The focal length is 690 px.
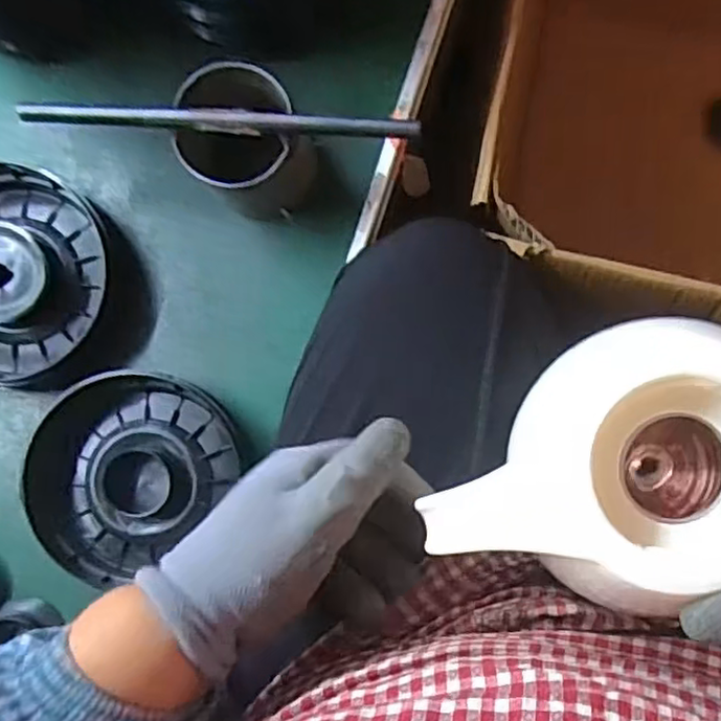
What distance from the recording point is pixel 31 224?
1.714 feet

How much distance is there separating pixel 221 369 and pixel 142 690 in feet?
0.834

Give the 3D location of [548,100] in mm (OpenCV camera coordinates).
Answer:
(240, -303, 885)

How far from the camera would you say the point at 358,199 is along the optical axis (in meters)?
0.505

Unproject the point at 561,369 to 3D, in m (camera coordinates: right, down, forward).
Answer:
(0.091, 0.006, 0.301)

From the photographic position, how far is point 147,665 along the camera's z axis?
27.7 centimetres

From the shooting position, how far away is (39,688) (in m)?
0.275

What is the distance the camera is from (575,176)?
2.886 feet

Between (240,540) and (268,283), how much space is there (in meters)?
0.251

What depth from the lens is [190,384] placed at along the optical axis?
0.492 metres

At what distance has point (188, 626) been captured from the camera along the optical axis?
0.912 feet

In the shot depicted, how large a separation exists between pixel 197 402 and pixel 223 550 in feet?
0.672

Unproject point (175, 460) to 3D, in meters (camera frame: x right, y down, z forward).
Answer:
(-0.116, 0.073, 0.484)

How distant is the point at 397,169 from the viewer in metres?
0.516

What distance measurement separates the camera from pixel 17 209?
53.3 centimetres
